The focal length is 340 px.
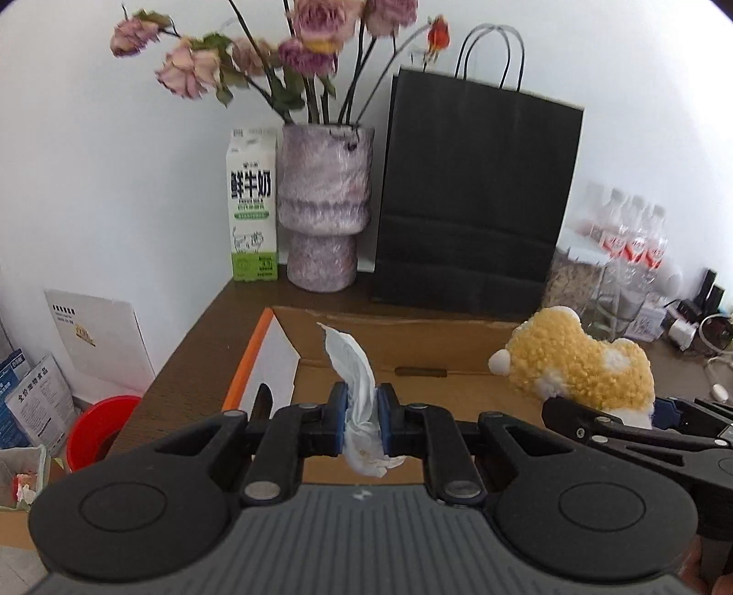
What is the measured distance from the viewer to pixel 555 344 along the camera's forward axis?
166 mm

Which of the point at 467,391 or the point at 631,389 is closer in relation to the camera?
the point at 631,389

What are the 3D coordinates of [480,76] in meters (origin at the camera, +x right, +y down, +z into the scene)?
(0.171, -0.338, 0.400)

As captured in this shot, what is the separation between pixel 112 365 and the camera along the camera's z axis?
819 millimetres

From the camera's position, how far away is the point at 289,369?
323 mm

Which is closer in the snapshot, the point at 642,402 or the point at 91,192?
the point at 642,402

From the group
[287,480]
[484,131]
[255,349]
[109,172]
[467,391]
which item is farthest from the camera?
[109,172]

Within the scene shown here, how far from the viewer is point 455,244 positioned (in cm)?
45.2

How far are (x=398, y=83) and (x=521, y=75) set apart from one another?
220mm

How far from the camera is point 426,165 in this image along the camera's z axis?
1.332ft

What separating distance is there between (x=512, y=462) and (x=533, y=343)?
12.5 cm

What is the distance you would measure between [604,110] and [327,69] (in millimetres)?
466

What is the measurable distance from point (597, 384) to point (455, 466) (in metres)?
0.131

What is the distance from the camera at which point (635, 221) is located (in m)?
0.460

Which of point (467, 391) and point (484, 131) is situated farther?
point (484, 131)

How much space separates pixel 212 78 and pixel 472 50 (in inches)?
14.20

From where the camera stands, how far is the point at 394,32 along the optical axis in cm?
27.9

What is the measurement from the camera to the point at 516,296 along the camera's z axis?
1.560ft

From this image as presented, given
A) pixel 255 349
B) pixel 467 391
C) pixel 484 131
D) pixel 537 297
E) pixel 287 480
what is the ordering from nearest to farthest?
1. pixel 287 480
2. pixel 255 349
3. pixel 467 391
4. pixel 484 131
5. pixel 537 297

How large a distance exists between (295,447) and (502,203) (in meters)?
0.429

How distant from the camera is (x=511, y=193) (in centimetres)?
40.6

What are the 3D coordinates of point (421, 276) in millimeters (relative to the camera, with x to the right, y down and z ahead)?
(81, -42, 475)

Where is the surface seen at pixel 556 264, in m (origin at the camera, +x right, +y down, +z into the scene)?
(0.287, -0.062, 0.450)
